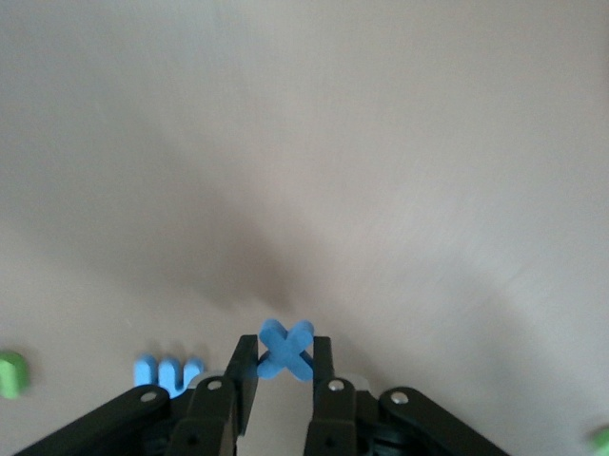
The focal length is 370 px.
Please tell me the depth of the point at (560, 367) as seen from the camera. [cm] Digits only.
21
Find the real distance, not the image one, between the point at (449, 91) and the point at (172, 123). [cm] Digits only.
13
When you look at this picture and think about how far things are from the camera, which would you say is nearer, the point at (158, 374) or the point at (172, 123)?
point at (172, 123)
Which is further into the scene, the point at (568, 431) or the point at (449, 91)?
point at (568, 431)
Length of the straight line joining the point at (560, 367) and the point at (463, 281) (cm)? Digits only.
8
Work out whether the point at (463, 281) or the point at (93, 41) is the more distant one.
point at (463, 281)
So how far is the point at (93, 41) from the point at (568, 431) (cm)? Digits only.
33
